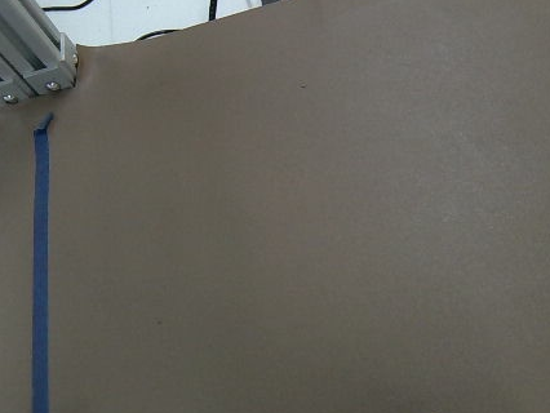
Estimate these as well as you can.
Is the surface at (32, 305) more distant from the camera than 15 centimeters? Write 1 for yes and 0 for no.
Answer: 1
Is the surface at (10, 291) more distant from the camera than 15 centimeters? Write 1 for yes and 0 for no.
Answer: 1
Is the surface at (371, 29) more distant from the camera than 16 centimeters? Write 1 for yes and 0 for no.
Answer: 1
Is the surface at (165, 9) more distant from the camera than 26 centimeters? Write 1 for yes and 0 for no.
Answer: 1
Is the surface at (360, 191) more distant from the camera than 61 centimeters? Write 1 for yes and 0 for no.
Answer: 0
